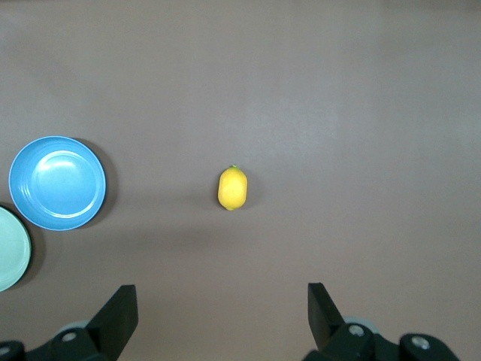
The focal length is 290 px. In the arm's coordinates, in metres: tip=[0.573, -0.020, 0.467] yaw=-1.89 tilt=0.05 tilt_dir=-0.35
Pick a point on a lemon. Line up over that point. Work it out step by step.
Lemon: at (233, 182)
Spot straight below the gripper: (234, 197)
Offset right in the image ≈ -0.002 m
Offset up in the image ≈ 0.029 m
Image right, in the arm's axes = (cos(yaw), sin(yaw)) = (cos(-1.89), sin(-1.89)) = (-0.314, -0.949)
Image up, in the arm's axes = (-sin(yaw), cos(yaw)) = (0.949, -0.314)
Move = offset right × image right + offset up × image up = -0.002 × (-0.314, -0.949) + 0.029 × (0.949, -0.314) = (0.028, -0.007) m
Goal = tip + move = (0.573, -0.020) + (0.028, -0.007) = (0.601, -0.027) m
Length of the move = √(0.028² + (-0.007)²) = 0.029 m
Lined up already (within 0.02 m)? 0.029 ≥ 0.02, so no
